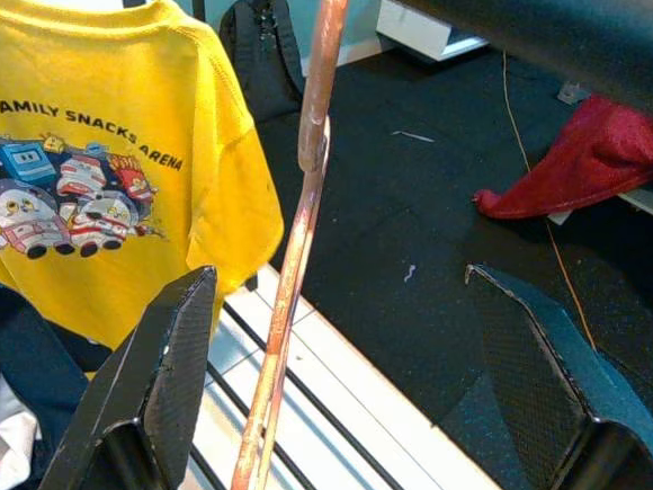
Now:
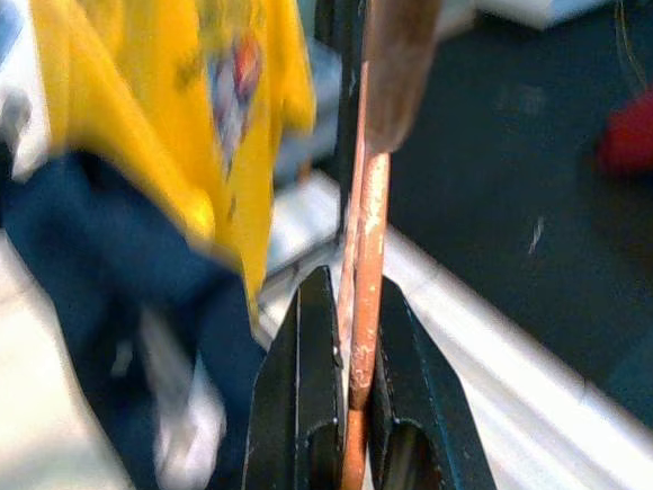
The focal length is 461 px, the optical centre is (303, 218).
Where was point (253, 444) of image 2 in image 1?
on the gripper
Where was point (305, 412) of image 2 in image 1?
on the gripper
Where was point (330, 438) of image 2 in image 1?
on the gripper
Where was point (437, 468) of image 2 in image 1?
on the gripper
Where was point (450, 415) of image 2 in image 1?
on the gripper
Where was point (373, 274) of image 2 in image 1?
moved
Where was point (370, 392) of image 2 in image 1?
on the gripper
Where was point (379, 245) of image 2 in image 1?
moved
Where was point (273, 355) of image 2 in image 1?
on the gripper
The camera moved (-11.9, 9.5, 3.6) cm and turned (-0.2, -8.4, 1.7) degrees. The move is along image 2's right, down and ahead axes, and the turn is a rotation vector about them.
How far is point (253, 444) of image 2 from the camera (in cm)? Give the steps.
Same point in image 1: it moves with the camera, so can't triangulate
Estimated depth ≈ 6.6 cm
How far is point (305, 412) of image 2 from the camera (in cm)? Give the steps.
Same point in image 1: it moves with the camera, so can't triangulate
Estimated depth ≈ 6.6 cm
